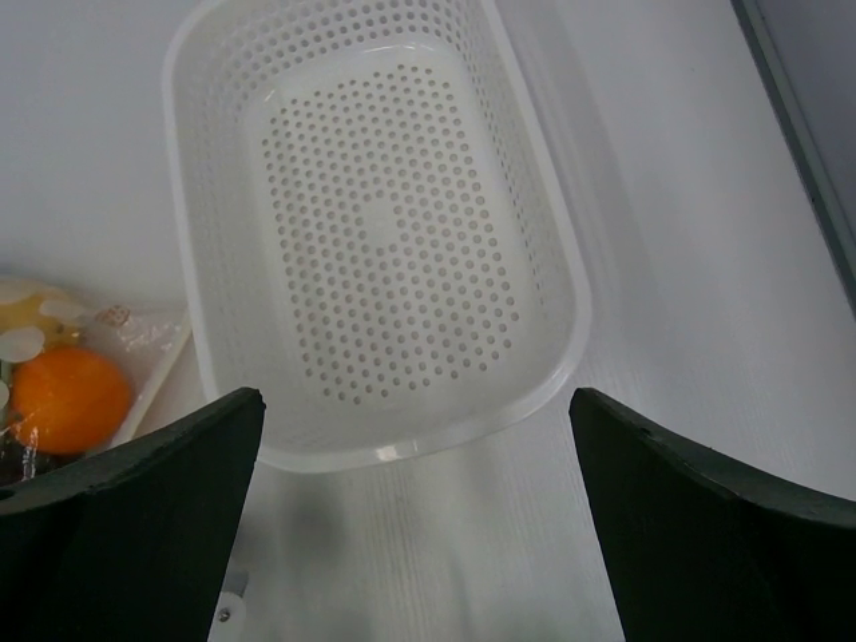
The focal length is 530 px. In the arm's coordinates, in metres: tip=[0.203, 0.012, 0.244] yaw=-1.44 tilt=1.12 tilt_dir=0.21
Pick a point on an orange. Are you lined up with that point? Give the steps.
Orange: pixel (72, 395)
Where the gripper would land if lowered straight down: (458, 424)
Gap right in the picture ≈ -0.270 m
Gap up in the picture ≈ 0.019 m
Picture right, in the arm's axes = (cos(yaw), sin(yaw)) = (cos(-1.44), sin(-1.44)) = (0.130, -0.991)
Picture up, in the arm's axes = (-sin(yaw), cos(yaw)) = (0.991, 0.130)
Move = gap right · picture right + gap up · picture up = -0.270 · (0.130, -0.991) + 0.019 · (0.991, 0.130) = (-0.016, 0.270) m
Goal = tip + move = (0.203, 0.012) + (-0.016, 0.270) = (0.187, 0.282) m
Length of the move = √((-0.016)² + 0.270²) = 0.270 m
Lined up (within 0.02 m)? 0.270 ≥ 0.02, so no
